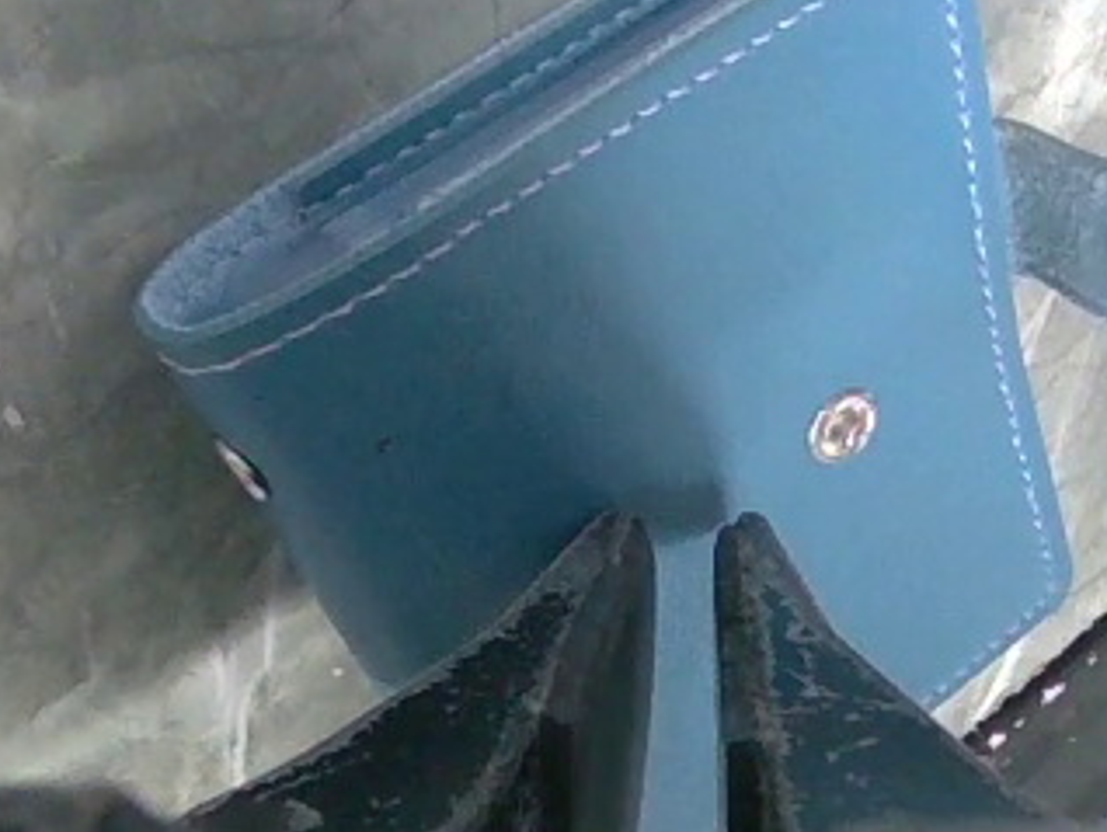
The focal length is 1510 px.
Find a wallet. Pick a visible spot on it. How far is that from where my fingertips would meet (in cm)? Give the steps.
Where the fingertips would meet: at (675, 531), depth: about 14.9 cm
Wallet: at (624, 290), depth: about 13.0 cm
Ahead = object depth - fingertip depth = 13.0 - 14.9 = -1.9 cm
Right of the fingertips: about -0.4 cm
Down from the fingertips: about -2.3 cm
Straight-line distance = sqrt(ahead^2 + right^2 + down^2) = sqrt((-1.9)^2 + (-0.4)^2 + (-2.3)^2) = 3.0 cm
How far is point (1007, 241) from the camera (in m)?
0.159
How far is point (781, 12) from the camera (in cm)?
12.7
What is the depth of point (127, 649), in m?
0.135
